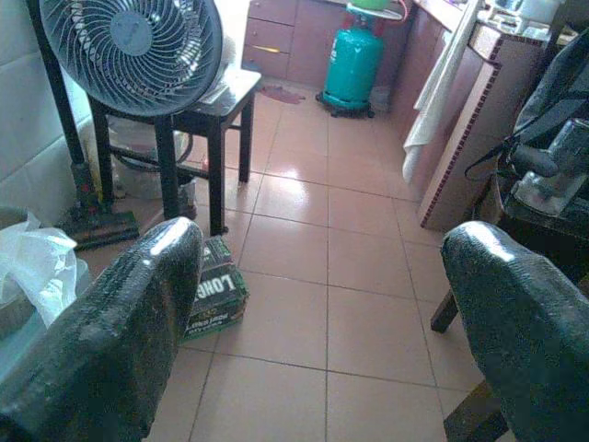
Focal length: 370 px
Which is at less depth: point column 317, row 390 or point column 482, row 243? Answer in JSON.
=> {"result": "point column 482, row 243"}
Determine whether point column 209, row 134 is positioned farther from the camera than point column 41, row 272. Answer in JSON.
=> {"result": true}
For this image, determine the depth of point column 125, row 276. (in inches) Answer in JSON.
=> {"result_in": 2.7}
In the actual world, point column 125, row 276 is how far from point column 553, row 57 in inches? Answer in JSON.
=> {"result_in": 47.6}
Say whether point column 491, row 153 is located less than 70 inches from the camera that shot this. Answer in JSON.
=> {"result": true}
